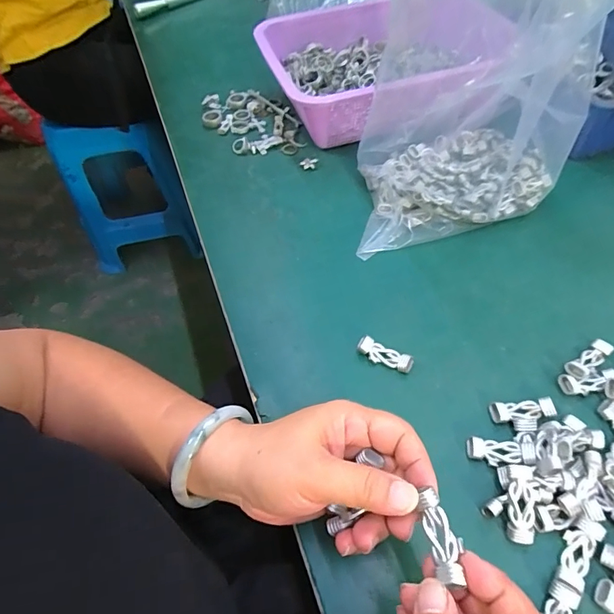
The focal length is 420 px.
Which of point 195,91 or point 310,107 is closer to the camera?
point 310,107

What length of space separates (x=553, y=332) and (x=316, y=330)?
202 mm

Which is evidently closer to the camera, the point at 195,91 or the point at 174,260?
the point at 195,91

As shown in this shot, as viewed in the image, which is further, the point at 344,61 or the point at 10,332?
the point at 344,61

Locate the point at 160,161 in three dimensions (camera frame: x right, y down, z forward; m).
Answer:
(-0.367, -0.363, 1.048)

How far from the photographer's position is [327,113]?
0.452 m

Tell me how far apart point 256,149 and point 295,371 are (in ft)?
0.995

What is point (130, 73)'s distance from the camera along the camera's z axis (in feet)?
2.678

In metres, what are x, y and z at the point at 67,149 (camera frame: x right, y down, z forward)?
(-0.594, -0.390, 1.038)

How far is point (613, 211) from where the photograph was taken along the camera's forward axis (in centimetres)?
44.5

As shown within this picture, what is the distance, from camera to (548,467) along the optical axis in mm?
269

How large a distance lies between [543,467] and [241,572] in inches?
8.43

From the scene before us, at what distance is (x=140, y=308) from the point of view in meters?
1.347

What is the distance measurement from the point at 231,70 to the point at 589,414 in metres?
0.614

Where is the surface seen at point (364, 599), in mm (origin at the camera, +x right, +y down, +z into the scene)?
(35, 177, 253)

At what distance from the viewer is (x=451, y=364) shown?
0.343 metres

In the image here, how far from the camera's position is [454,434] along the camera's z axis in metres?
0.305

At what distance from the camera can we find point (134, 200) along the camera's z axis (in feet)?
4.642

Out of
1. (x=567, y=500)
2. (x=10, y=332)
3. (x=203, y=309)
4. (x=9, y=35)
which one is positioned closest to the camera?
(x=567, y=500)

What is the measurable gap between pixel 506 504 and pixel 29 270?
155.0 centimetres

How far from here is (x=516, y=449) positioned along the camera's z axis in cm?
29.1

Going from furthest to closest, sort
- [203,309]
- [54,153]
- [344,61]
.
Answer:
[203,309] > [54,153] > [344,61]

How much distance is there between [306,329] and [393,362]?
0.256 feet
